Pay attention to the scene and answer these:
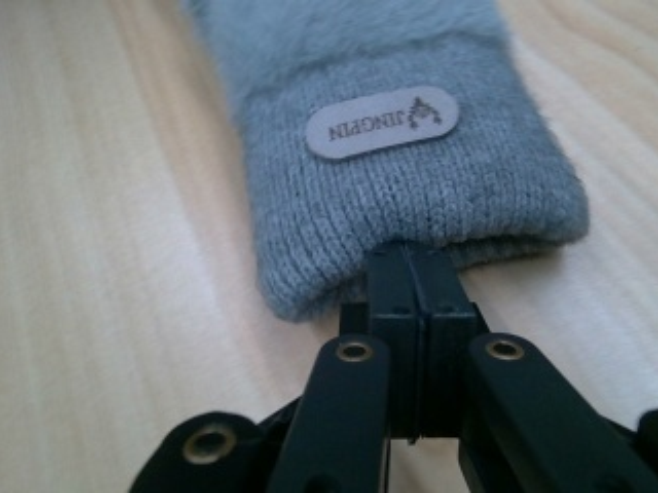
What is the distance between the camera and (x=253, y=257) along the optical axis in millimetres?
138

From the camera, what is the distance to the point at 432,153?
115mm

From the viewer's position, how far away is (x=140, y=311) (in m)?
0.138

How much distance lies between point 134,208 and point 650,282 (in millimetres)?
158

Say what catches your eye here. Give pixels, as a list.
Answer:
- ribbed cuff (414, 222)
- sewn label (383, 120)

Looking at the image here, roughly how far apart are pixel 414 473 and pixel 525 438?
6.3 centimetres

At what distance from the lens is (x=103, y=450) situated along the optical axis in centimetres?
12.3

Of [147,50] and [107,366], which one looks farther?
[147,50]

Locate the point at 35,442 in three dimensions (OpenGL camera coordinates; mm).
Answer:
(-80, -54, -128)

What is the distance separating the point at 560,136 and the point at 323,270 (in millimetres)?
92

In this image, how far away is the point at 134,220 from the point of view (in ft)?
0.500

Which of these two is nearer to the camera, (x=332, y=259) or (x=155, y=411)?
(x=332, y=259)

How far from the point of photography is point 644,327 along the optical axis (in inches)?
4.24

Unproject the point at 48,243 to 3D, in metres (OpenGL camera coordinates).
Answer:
(-0.093, 0.001, -0.156)

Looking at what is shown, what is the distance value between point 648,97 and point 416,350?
0.122 meters

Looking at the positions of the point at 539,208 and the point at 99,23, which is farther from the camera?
the point at 99,23

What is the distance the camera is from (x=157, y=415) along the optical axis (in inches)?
4.88

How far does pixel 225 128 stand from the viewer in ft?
0.527
